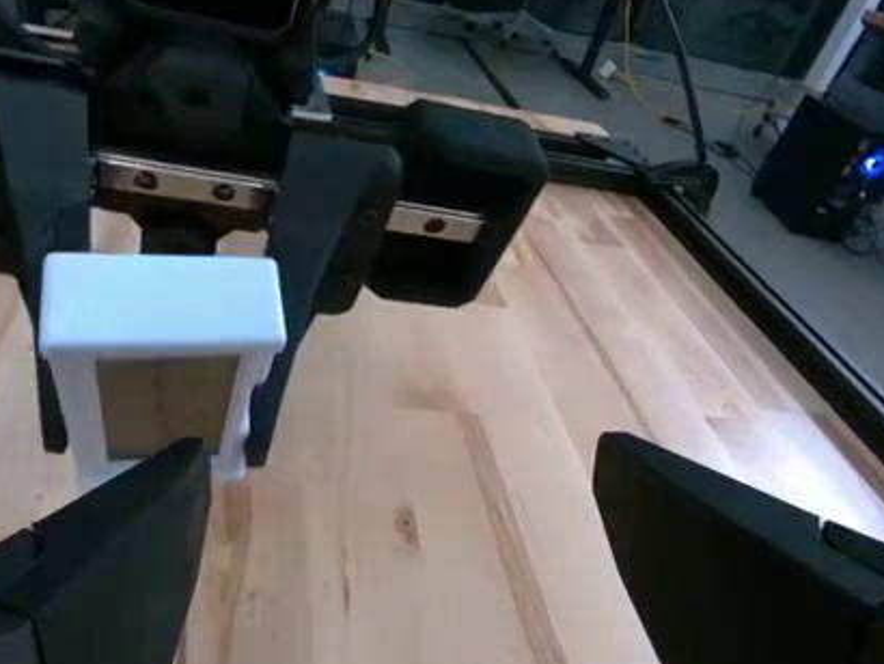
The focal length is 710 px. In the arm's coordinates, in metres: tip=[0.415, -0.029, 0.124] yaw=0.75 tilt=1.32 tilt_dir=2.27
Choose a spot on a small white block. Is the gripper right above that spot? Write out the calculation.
Small white block: at (164, 324)
Going straight down, the gripper lands: below the image
Error right in the image ≈ -0.041 m
Error up in the image ≈ 0.005 m
Image right, in the arm's axes = (cos(yaw), sin(yaw)) = (cos(0.75), sin(0.75)) = (0.732, 0.682)
Image up, in the arm's axes = (-sin(yaw), cos(yaw)) = (-0.682, 0.732)
Move = error right × image right + error up × image up = -0.041 × (0.732, 0.682) + 0.005 × (-0.682, 0.732) = (-0.033, -0.024) m
Goal = tip + move = (0.415, -0.029) + (-0.033, -0.024) = (0.382, -0.053) m
Distance to move = √((-0.033)² + (-0.024)²) = 0.041 m
Lined up (within 0.02 m)? 0.041 ≥ 0.02, so no
